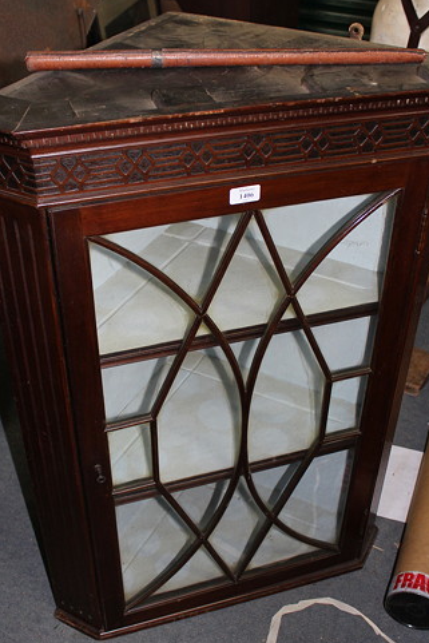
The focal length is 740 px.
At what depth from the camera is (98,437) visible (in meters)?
1.14

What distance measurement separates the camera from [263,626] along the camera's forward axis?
149 centimetres

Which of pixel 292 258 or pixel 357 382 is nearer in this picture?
pixel 292 258

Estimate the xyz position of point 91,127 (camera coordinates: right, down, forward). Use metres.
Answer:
(-0.14, -0.22, 0.85)

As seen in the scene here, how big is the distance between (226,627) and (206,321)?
73 cm

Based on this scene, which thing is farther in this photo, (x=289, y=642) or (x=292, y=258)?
(x=289, y=642)

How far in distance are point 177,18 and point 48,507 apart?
0.89 m

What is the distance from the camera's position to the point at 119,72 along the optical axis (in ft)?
3.35

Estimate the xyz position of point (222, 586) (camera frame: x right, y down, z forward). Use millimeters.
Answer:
(16, 521, 1467)

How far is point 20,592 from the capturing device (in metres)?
1.55

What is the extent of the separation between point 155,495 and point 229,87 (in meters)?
0.68

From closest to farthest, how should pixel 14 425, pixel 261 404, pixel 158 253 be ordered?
pixel 158 253
pixel 261 404
pixel 14 425

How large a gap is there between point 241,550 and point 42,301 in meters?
0.73

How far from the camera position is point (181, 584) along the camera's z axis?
4.78 ft

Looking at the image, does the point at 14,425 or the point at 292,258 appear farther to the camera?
the point at 14,425

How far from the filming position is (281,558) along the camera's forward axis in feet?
4.96

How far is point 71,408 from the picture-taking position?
3.62ft

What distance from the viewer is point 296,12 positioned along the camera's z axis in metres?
3.14

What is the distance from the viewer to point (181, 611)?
1.47 metres

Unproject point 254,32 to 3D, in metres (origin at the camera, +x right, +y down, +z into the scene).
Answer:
(0.07, -0.48, 1.23)

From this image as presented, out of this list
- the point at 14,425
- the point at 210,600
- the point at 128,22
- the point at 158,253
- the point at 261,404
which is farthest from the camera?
the point at 128,22

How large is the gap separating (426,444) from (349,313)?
0.82 meters

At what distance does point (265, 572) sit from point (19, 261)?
0.86 meters
